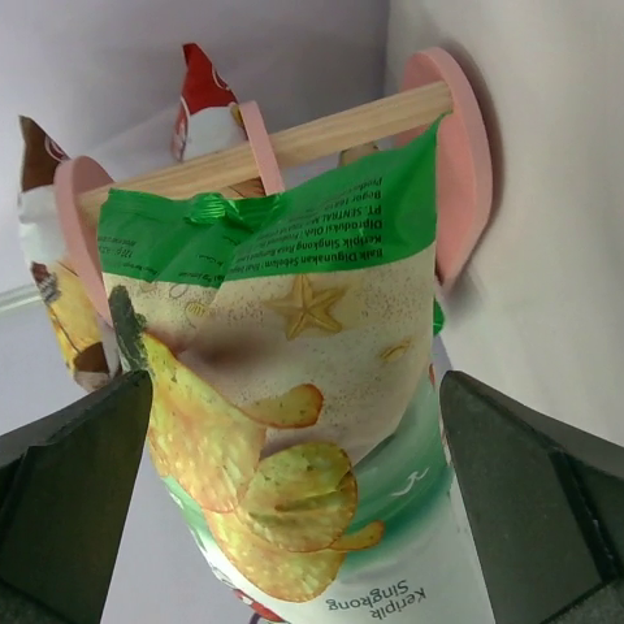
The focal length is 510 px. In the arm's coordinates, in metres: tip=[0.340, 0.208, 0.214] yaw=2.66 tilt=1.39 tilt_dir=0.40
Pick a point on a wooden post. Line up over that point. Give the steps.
Wooden post: at (308, 129)
Going straight down, the gripper lands at: (294, 383)
Offset right in the picture ≈ -0.120 m, ignoring height (the point only appears right of the landing spot because of the viewpoint)
Offset up in the picture ≈ -0.283 m, ignoring height (the point only appears above the landing spot because of the viewpoint)
Picture right, in the arm's axes = (cos(yaw), sin(yaw)) = (cos(2.66), sin(2.66)) = (-0.886, 0.463)
Picture up, in the arm's axes = (-sin(yaw), cos(yaw)) = (-0.463, -0.886)
Move = offset right × picture right + offset up × picture up = -0.120 × (-0.886, 0.463) + (-0.283) × (-0.463, -0.886) = (0.237, 0.195) m
New position = tip + move = (0.340, 0.208) + (0.237, 0.195) = (0.577, 0.403) m
Distance to move = √(0.237² + 0.195²) = 0.307 m
Lined up before moving (within 0.02 m)? 0.307 ≥ 0.02, so no
